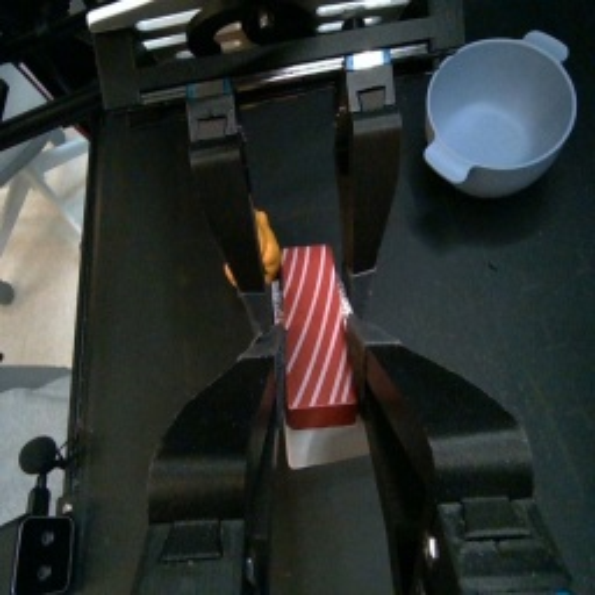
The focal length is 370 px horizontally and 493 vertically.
What is the distance between the camera and the spot at pixel <526, 338> (inches)? -> 11.7 in
Let me know the depth of the spot at pixel <140, 242>. Report lengths in inches. -> 16.6 in
the spot at pixel <510, 528> or the spot at pixel <496, 19> nearer to camera -> The spot at pixel <510, 528>
